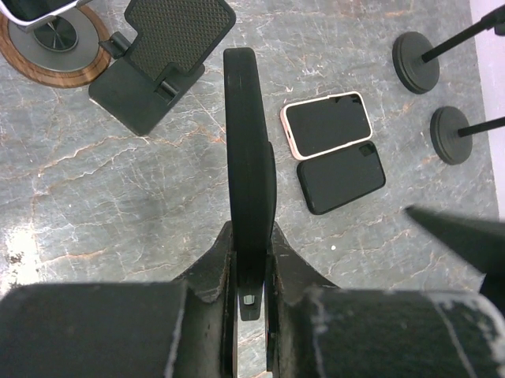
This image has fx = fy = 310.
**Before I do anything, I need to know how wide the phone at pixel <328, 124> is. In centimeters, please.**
Approx. 7.6 cm.

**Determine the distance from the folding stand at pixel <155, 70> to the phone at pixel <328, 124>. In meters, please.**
Approx. 0.253 m.

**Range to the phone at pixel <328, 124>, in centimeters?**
Approx. 43.2 cm.

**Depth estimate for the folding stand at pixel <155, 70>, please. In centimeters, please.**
Approx. 26.3 cm.

